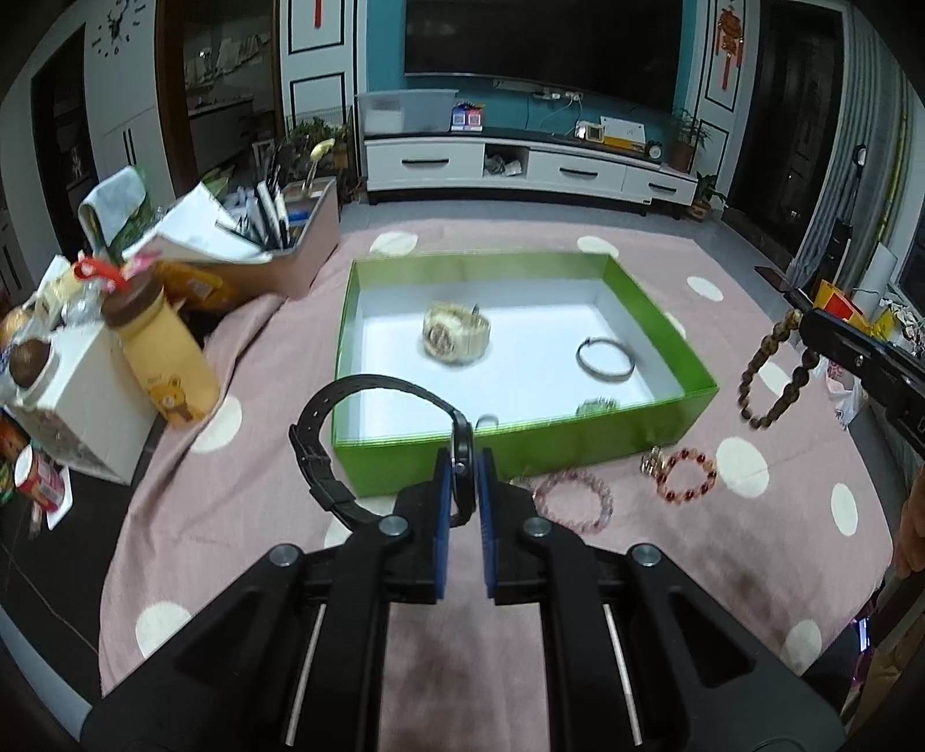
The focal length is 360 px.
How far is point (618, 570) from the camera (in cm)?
6.6
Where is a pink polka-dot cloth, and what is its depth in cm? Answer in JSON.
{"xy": [232, 521], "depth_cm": 20.6}
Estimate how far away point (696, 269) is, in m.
0.52
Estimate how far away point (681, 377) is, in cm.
26.4
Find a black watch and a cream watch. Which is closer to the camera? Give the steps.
Black watch: pixel (324, 457), depth ≈ 12.3 cm
Cream watch: pixel (457, 333), depth ≈ 30.2 cm
Compare the depths: 12.3 < 30.2
Closer to the camera: black watch
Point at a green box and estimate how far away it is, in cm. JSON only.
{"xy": [578, 443], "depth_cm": 22.4}
